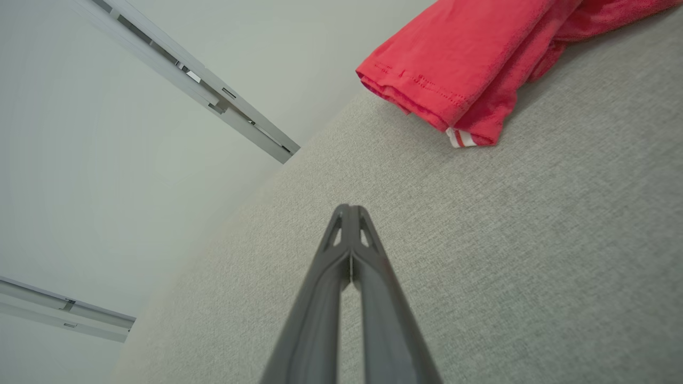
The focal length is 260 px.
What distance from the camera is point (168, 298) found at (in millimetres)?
468

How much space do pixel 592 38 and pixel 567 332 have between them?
7.54 inches

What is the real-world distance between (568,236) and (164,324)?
520mm

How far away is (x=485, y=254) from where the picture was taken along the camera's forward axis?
0.145m

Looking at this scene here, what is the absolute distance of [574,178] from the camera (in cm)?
13.3

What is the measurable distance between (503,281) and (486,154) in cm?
8.4

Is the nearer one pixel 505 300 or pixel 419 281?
pixel 505 300

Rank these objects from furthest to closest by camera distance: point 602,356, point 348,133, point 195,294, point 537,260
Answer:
point 195,294 → point 348,133 → point 537,260 → point 602,356

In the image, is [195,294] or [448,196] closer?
[448,196]

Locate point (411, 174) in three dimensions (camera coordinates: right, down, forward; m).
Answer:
(0.057, -0.013, 0.211)

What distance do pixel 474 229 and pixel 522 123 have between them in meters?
0.080

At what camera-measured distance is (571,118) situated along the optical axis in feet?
0.493

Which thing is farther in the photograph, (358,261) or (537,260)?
(537,260)

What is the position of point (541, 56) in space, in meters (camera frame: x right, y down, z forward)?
(0.121, -0.081, 0.152)

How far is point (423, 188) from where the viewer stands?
195 mm

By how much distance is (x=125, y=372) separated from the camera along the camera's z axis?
43.5 cm

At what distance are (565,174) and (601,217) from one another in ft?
0.095

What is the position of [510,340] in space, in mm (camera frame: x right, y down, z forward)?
(80, 70, 119)

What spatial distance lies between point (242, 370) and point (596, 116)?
1.030 feet

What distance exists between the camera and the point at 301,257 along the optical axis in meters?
0.250

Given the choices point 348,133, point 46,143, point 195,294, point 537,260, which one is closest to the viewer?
point 537,260

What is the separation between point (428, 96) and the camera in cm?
17.7

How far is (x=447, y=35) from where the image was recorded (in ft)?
0.601
